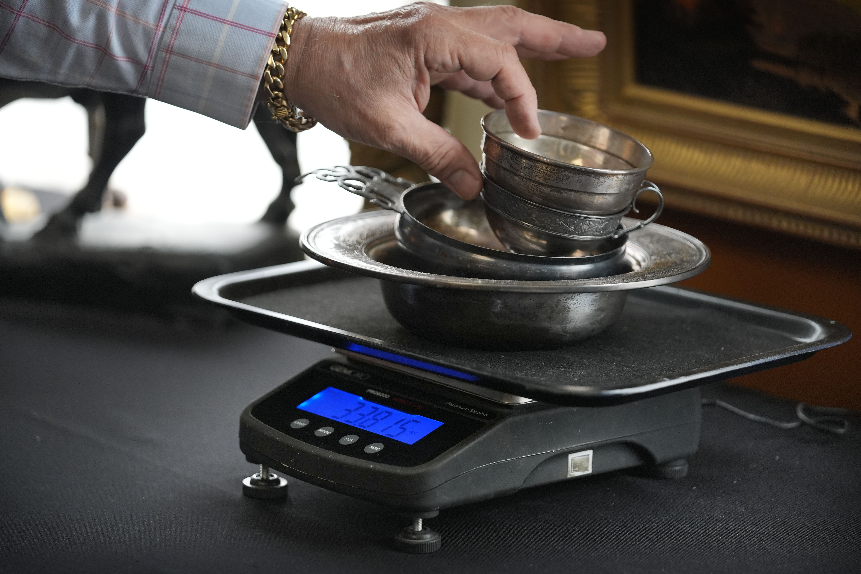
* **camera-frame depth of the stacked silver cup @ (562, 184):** 67.1 centimeters
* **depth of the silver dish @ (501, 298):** 66.8 centimeters
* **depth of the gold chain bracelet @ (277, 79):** 72.3 centimeters
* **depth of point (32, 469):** 76.0 centimeters
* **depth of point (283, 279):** 83.4 centimeters
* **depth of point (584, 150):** 77.3 centimeters
